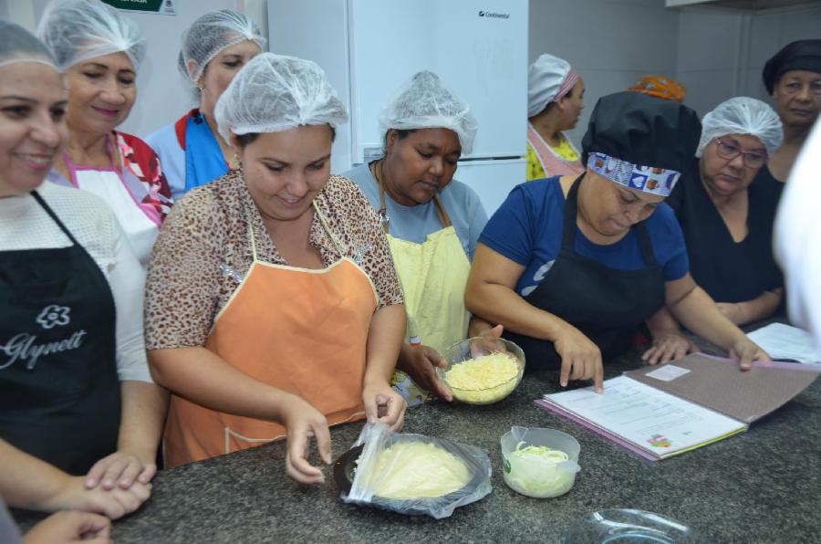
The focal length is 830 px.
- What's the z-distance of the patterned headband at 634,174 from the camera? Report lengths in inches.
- 71.6 in
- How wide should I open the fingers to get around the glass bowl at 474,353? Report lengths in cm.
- 19.6 cm
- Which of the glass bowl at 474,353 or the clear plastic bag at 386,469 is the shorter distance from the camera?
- the clear plastic bag
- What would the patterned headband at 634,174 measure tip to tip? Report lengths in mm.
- 200 mm
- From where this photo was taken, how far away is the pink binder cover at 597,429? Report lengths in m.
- 1.617 m
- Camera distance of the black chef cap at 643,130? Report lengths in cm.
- 177.7 cm
